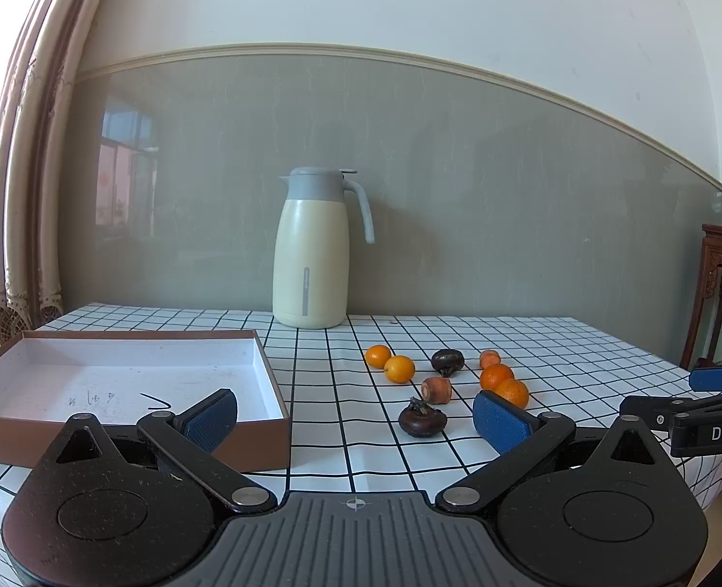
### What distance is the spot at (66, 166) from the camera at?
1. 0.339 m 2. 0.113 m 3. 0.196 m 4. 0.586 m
4. 0.586 m

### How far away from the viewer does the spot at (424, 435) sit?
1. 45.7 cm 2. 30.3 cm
2. 30.3 cm

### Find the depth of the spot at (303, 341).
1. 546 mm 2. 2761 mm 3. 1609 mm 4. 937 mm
1. 546 mm

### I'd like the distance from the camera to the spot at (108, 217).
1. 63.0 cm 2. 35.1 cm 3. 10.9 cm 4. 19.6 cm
1. 63.0 cm

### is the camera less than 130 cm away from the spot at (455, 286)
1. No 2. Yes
2. Yes

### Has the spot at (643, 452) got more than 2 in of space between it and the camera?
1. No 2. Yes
2. Yes

